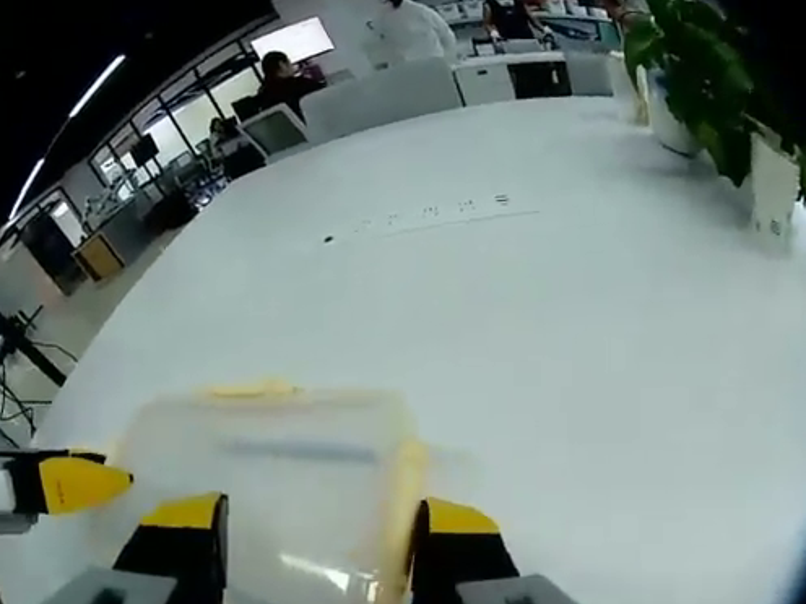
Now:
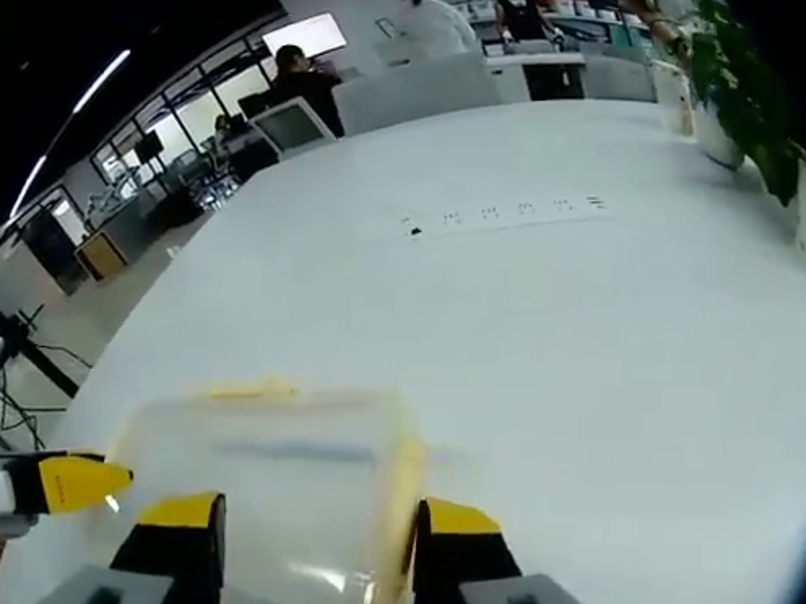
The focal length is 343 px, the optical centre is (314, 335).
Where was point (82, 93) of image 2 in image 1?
[78, 97]
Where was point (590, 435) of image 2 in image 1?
[414, 411]
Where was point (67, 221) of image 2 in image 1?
[65, 223]
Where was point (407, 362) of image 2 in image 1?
[286, 348]
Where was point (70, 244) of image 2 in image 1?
[68, 245]
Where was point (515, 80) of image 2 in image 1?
[500, 79]
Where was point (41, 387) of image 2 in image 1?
[39, 384]
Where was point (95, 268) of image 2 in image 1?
[93, 269]
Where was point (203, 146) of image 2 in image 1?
[199, 148]
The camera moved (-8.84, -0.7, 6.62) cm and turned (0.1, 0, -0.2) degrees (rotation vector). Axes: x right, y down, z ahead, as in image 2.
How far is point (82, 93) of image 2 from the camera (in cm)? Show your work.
Match in image 1: (78, 97)
Lens distortion: too large to triangulate
Depth: about 273.3 cm
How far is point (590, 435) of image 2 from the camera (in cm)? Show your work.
Match in image 1: (414, 411)
Lens distortion: too large to triangulate
Depth: about 13.5 cm
